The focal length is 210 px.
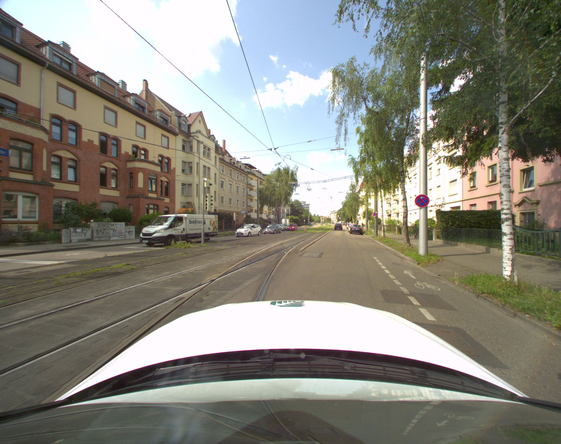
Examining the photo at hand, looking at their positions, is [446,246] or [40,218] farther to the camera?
[40,218]

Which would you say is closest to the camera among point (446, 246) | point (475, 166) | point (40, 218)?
point (446, 246)

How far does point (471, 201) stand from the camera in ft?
71.4

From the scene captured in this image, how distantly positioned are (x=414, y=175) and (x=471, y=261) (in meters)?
37.0

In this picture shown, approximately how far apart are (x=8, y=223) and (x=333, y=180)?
92.7 ft

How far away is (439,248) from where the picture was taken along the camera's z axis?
1200cm

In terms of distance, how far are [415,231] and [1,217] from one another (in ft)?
102

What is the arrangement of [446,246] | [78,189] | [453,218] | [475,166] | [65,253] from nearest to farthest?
[65,253], [446,246], [453,218], [78,189], [475,166]

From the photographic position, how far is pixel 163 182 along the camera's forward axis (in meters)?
29.4

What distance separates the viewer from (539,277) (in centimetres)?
572

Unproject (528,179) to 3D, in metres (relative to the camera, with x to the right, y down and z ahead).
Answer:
(18.89, -3.16, 16.27)

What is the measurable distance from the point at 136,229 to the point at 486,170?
32713 mm

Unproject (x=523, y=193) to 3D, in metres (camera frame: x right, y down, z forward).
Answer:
(17.77, -1.97, 15.59)

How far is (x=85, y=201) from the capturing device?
2042 cm

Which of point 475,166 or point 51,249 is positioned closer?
point 51,249

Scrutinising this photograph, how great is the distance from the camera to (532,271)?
6462 millimetres

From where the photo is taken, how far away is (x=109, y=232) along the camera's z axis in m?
16.6

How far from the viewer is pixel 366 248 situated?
1272 cm

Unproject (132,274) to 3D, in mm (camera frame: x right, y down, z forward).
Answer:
(-4379, 1524, 6043)

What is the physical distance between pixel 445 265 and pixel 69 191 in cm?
2836

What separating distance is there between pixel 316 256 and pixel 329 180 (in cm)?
1852

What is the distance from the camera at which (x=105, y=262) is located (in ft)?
25.5

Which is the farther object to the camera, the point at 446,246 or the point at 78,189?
the point at 78,189
